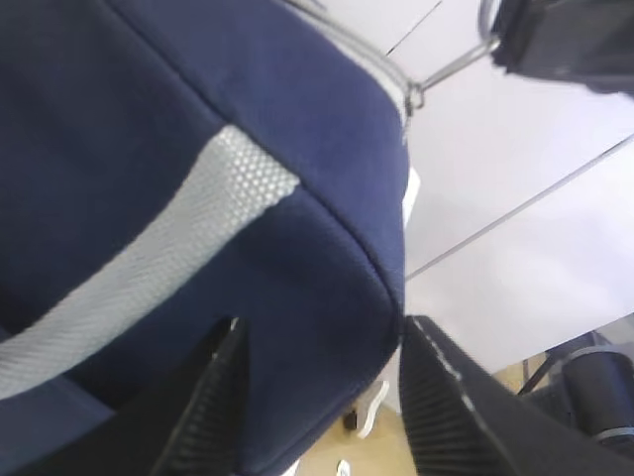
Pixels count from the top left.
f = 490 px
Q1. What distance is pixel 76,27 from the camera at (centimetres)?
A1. 11.8

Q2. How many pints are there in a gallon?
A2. Eight pints

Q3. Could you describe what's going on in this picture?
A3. Two dark gripper fingers reach in from the bottom edge toward a navy blue item with a pale grey woven strip across it. Behind it are smooth white panels with thin seams, and a blurry dark object sits at the upper right. A rounded dark object and a patch of tan surface show at the lower right.

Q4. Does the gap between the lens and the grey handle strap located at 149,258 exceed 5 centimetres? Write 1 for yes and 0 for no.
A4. 1

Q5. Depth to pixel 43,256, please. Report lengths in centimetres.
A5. 13.3

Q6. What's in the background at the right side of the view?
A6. Smooth white panels with thin seams

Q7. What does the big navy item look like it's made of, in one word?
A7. Fabric

